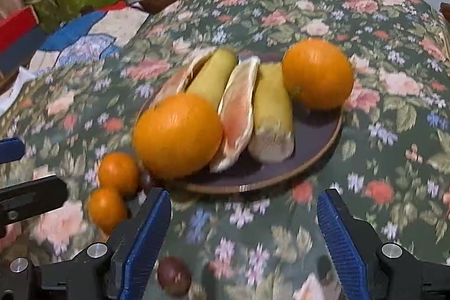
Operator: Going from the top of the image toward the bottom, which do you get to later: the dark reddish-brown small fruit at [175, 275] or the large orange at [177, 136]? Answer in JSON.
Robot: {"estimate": "the dark reddish-brown small fruit"}
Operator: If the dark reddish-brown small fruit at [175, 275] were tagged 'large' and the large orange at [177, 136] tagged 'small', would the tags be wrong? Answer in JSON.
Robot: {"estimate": "yes"}
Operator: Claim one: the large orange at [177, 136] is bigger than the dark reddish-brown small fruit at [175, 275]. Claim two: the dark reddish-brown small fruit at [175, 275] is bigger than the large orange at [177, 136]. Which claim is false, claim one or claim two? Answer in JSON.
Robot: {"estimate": "claim two"}
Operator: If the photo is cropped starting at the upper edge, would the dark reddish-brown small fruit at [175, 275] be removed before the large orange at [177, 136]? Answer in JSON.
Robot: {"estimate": "no"}
